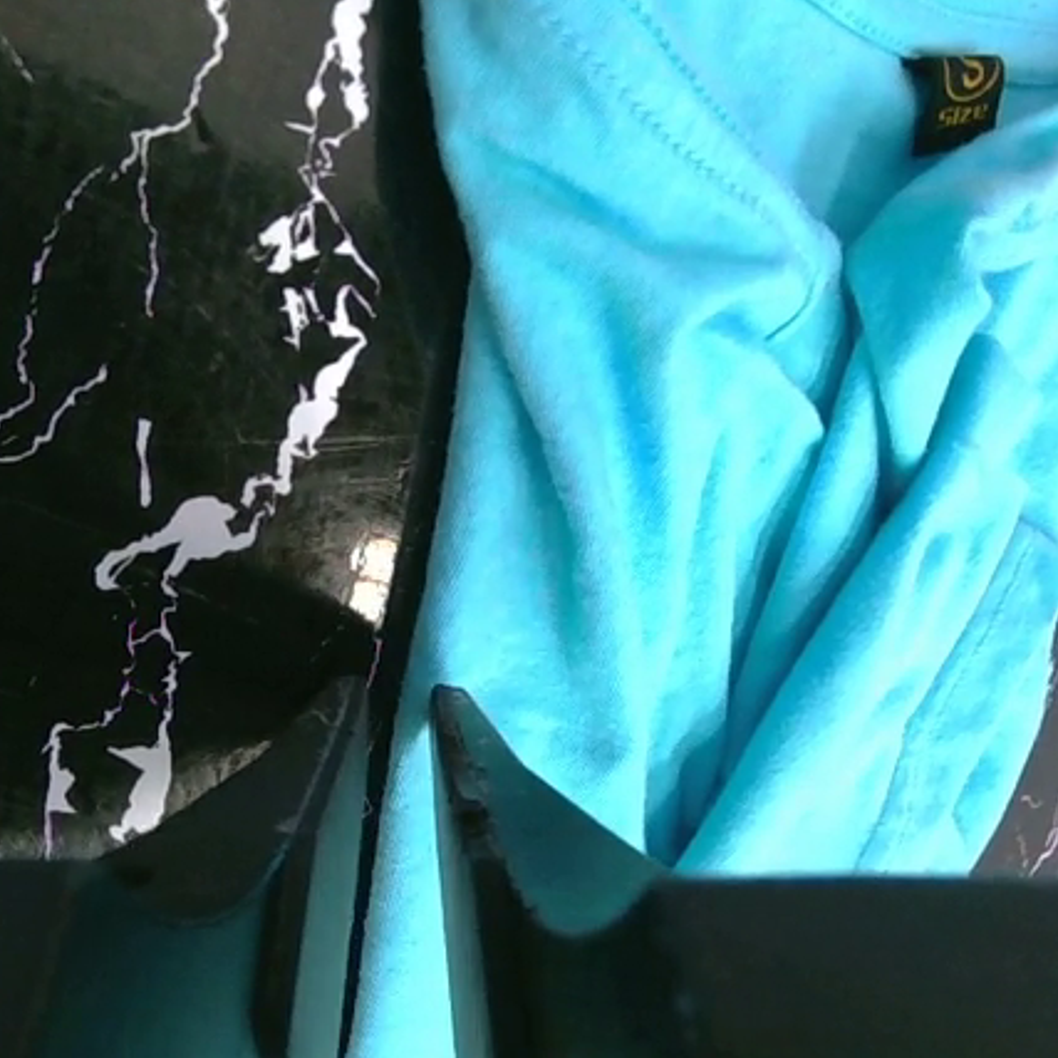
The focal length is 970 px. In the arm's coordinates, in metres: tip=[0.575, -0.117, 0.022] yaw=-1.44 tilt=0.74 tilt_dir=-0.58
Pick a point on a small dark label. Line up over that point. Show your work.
Small dark label: pixel (955, 100)
Spot straight below the gripper: (369, 690)
Gap right in the image ≈ 0.109 m
Gap up in the image ≈ 0.093 m
Image right, in the arm's axes = (cos(yaw), sin(yaw)) = (cos(-1.44), sin(-1.44)) = (0.130, -0.991)
Image up, in the arm's axes = (-sin(yaw), cos(yaw)) = (0.991, 0.130)
Move = gap right * image right + gap up * image up = 0.109 * (0.130, -0.991) + 0.093 * (0.991, 0.130) = (0.106, -0.096) m
New position = tip + move = (0.575, -0.117) + (0.106, -0.096) = (0.681, -0.213) m
Distance to move = sqrt(0.106^2 + (-0.096)^2) = 0.143 m
Lined up to begin with (within 0.02 m)? 0.143 >= 0.02, so no
